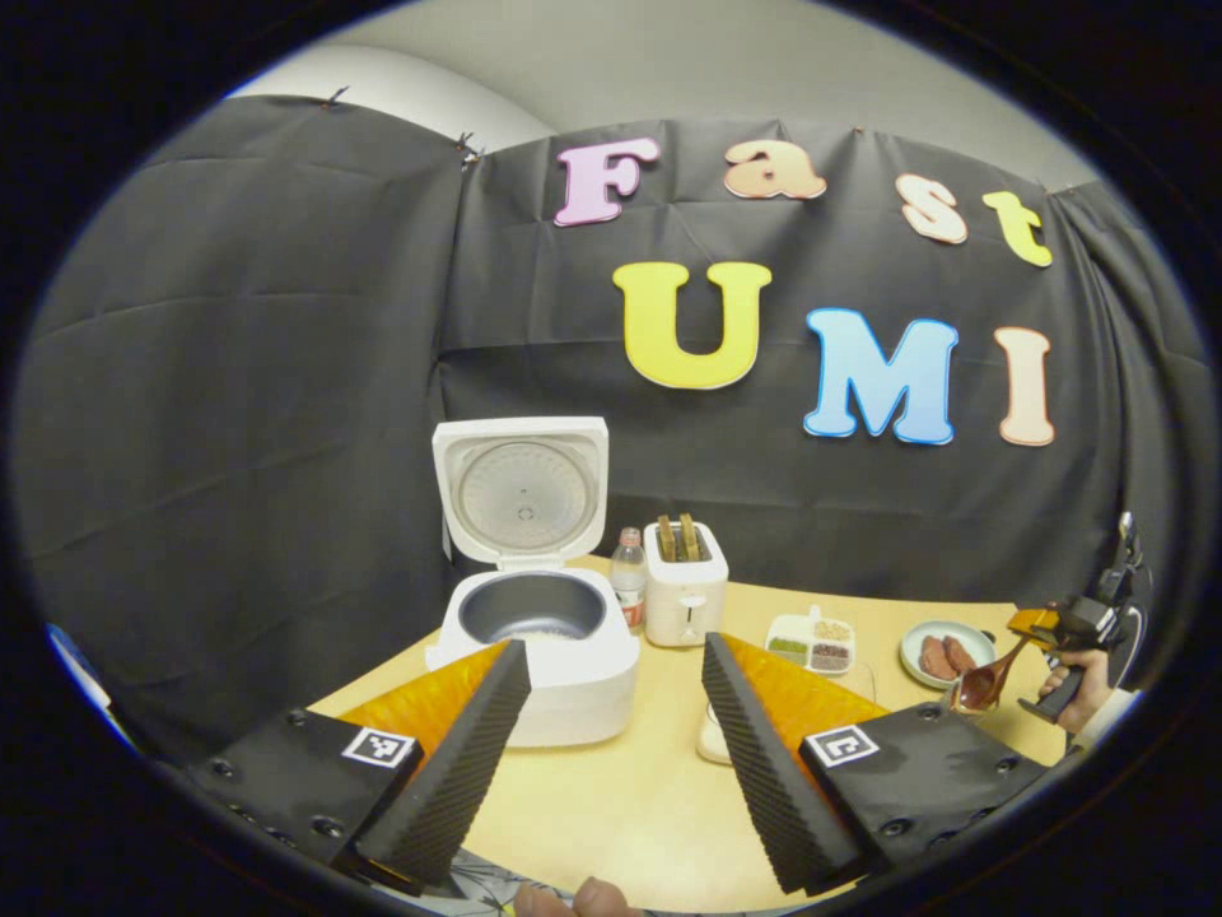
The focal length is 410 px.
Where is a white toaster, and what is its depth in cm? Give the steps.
Position in the image: (685, 589)
Opposite edges: (648, 584), (726, 584)
Span in the image = 726 - 648 = 78 px
Actual span ~ 13.0 cm
Depth = focal length * actual span / span in the image = 410 * 13.0 / 78 = 68.3 cm
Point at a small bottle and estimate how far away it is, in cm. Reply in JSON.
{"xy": [629, 580], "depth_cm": 68.1}
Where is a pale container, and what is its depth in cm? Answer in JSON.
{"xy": [710, 736], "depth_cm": 41.0}
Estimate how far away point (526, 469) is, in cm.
58.3
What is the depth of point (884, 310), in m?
0.71
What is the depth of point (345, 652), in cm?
79.6
